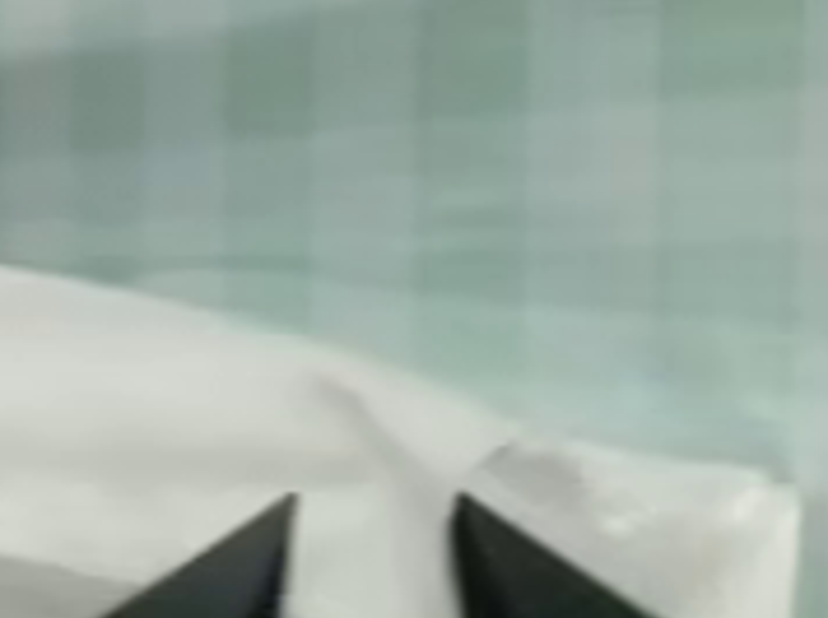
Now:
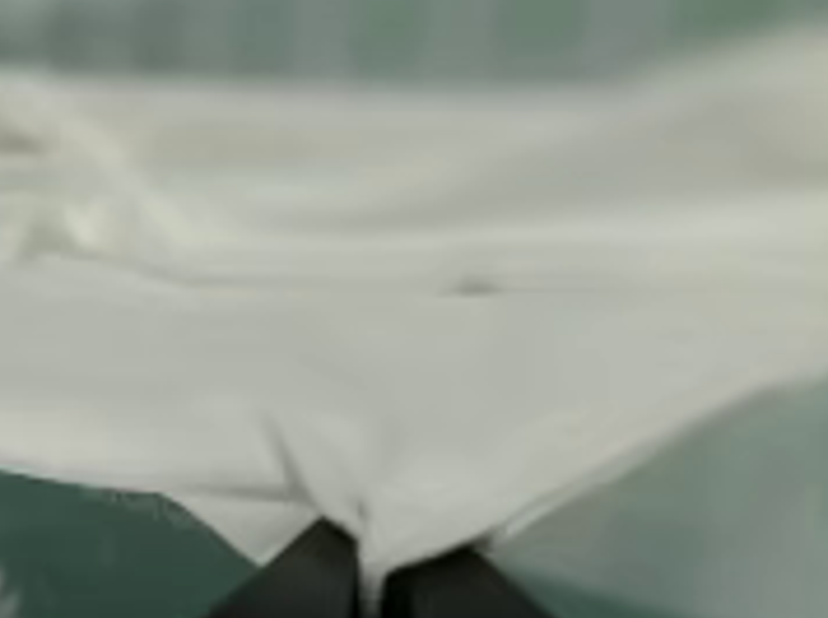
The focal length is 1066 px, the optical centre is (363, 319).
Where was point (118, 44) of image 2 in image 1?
out of view
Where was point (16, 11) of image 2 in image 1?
out of view
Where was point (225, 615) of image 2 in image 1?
on the gripper
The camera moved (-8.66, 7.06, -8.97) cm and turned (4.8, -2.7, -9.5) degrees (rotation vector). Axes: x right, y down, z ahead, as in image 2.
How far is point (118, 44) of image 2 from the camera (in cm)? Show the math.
Same point in image 1: out of view, so can't triangulate
Depth ≈ 59.4 cm
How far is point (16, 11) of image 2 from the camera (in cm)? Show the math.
Same point in image 1: out of view, so can't triangulate
Depth ≈ 65.1 cm
